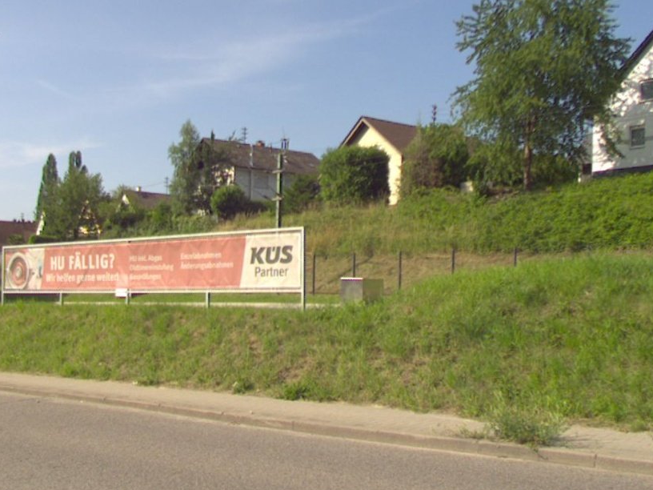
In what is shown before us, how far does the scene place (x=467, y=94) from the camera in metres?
51.2

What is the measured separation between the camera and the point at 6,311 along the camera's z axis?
14174mm

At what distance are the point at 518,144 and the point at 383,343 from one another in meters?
38.1

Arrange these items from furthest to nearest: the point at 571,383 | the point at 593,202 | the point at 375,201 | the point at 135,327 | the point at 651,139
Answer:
the point at 375,201, the point at 651,139, the point at 593,202, the point at 135,327, the point at 571,383

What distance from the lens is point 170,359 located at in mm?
10260

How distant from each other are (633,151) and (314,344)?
45383 millimetres

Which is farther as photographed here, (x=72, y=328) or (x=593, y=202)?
(x=593, y=202)

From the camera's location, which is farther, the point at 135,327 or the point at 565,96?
the point at 565,96

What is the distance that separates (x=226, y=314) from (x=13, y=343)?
11.8 ft

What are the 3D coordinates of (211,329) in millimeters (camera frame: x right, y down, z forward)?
(-1701, 1205, 11603)

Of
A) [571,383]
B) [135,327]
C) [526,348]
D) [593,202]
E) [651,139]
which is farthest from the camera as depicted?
[651,139]

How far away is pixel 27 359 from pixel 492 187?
41.3 meters

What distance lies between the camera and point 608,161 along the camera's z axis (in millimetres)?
52417

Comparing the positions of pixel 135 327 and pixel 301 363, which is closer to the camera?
pixel 301 363

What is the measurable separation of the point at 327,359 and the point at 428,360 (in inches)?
52.1

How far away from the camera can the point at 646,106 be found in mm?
50913

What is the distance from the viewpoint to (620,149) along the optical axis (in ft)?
170

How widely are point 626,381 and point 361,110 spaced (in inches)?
2451

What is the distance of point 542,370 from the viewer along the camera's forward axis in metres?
7.60

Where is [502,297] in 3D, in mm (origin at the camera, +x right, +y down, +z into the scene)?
(2149, 645, 10263)

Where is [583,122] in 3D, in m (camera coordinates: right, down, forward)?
(14.36, -6.67, 47.70)

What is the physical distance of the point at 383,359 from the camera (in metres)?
9.82

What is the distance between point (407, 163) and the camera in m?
57.8
